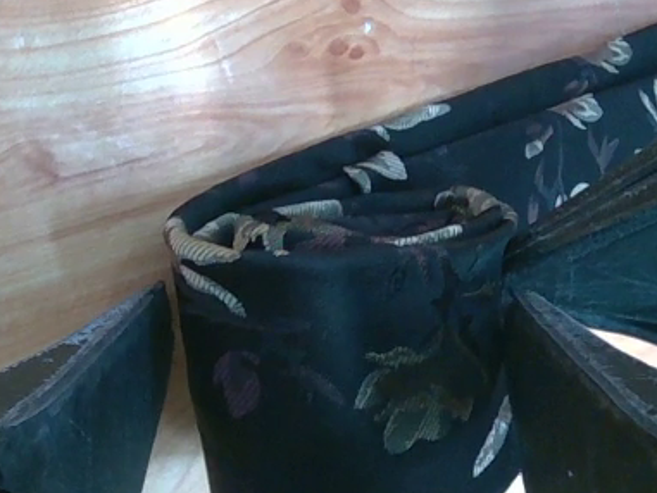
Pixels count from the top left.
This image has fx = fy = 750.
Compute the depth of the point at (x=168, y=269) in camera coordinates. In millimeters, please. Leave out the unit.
155

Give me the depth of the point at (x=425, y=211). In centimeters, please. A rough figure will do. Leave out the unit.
16

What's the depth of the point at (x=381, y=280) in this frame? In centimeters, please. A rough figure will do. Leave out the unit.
12

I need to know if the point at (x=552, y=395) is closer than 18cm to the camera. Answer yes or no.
yes

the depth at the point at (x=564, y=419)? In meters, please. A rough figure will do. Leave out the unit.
0.11

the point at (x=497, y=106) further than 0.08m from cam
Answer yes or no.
yes

